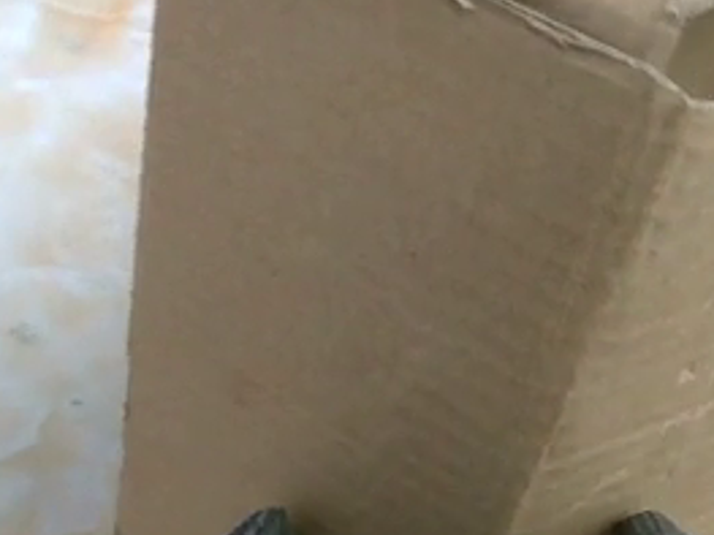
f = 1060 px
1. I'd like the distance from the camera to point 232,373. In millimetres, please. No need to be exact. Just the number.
152
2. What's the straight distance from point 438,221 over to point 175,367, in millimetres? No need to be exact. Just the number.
58
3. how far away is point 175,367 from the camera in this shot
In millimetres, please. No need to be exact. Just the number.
162
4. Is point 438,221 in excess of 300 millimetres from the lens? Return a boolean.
false
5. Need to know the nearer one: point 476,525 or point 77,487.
point 476,525
